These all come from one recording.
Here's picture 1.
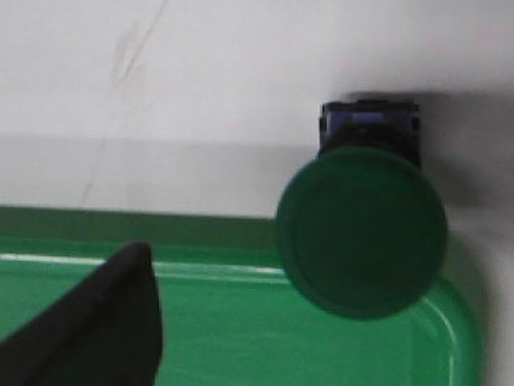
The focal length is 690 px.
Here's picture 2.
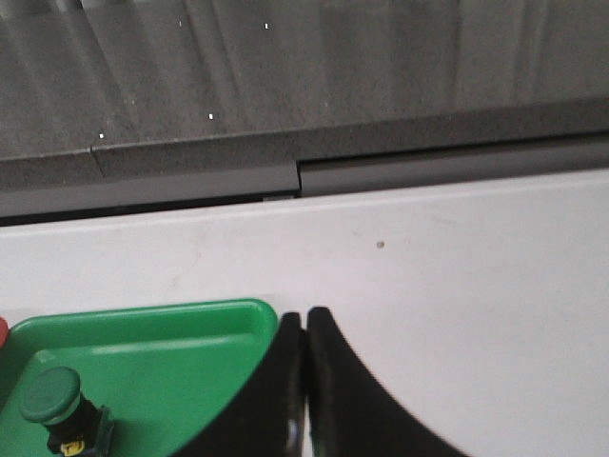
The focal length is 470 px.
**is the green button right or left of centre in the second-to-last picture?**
right

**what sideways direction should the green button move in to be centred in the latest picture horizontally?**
right

